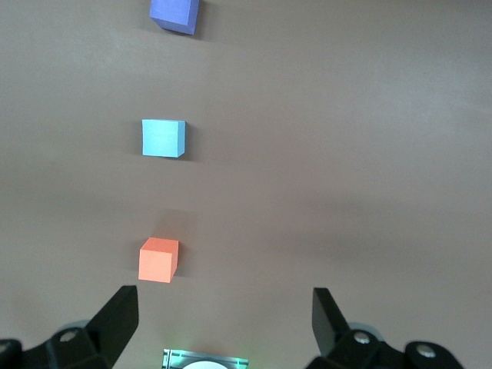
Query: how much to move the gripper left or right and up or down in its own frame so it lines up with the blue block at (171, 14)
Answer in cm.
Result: left by 10.4, then up by 28.8
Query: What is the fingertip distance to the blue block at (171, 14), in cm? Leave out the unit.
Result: 44.9
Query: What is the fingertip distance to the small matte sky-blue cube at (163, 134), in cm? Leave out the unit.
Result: 38.9
